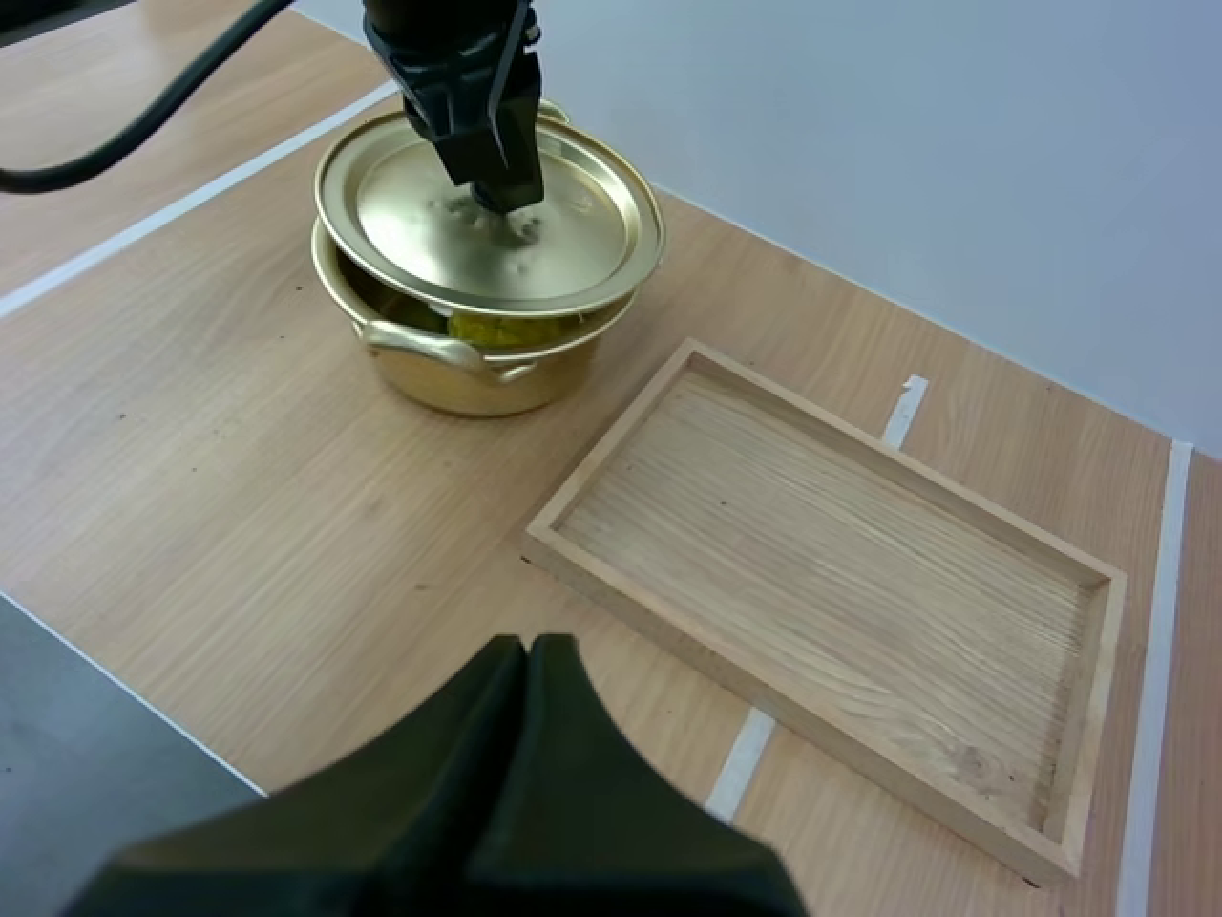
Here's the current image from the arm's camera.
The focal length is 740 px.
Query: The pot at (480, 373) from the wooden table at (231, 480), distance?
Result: 13.8 centimeters
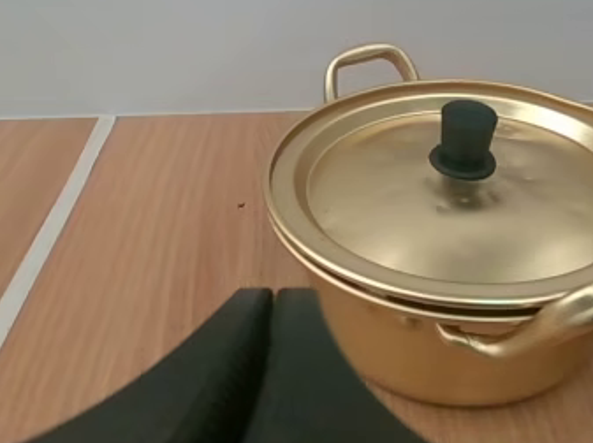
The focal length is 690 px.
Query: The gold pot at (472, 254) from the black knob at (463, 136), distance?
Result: 5.2 centimeters
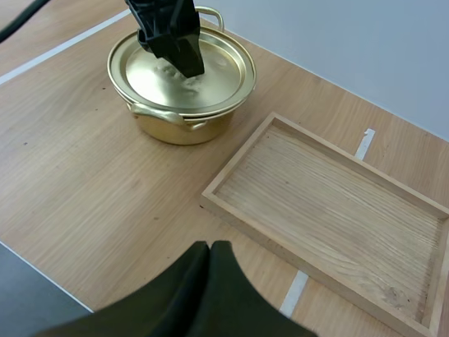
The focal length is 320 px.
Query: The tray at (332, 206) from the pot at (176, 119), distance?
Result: 20.4 centimeters
